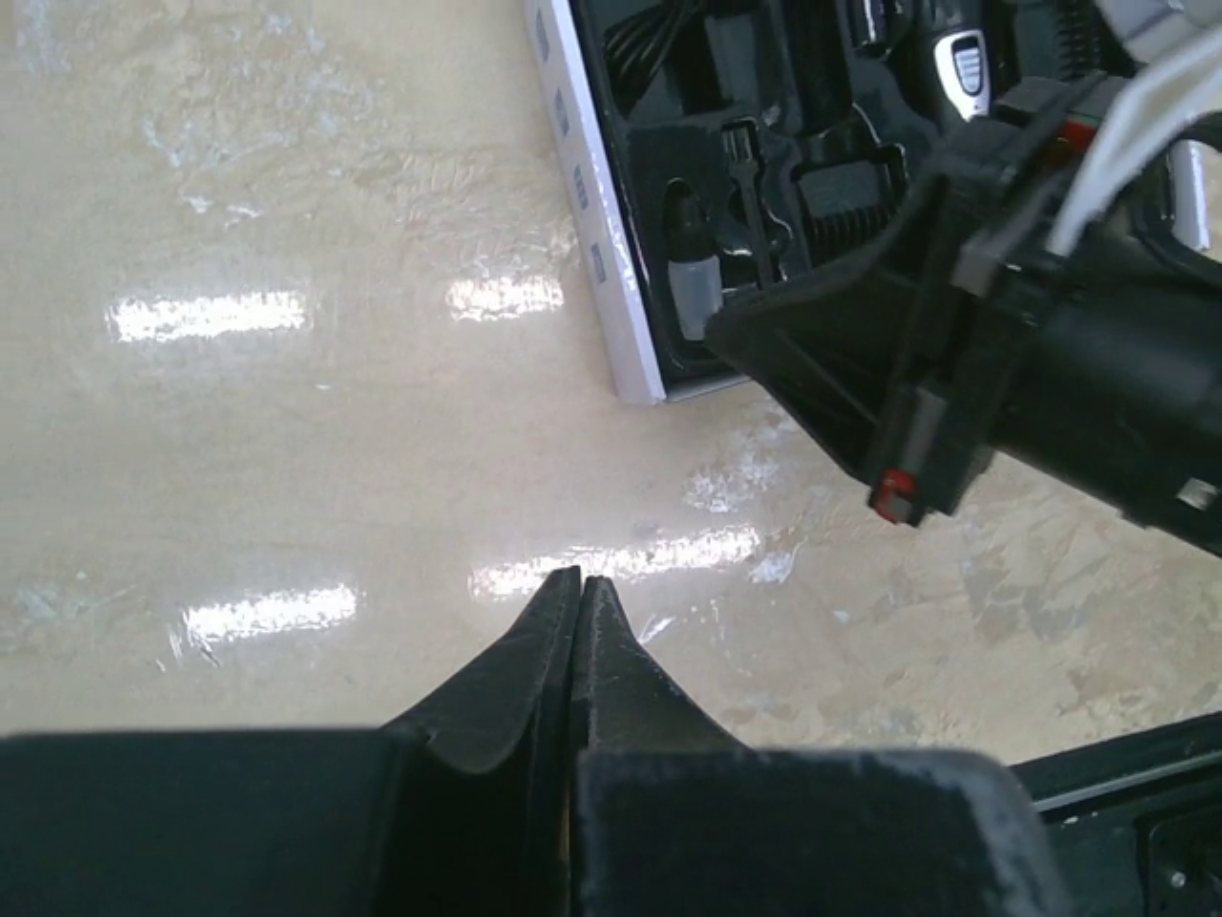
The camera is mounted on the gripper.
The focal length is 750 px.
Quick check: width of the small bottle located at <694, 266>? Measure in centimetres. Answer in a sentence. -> Edge to edge, the small bottle located at <694, 266> spans 1.9 centimetres.
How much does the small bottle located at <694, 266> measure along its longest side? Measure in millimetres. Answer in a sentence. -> Along its longest axis, the small bottle located at <694, 266> measures 58 millimetres.
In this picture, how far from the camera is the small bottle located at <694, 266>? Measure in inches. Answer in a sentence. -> From the viewpoint of this photo, the small bottle located at <694, 266> is 11.1 inches away.
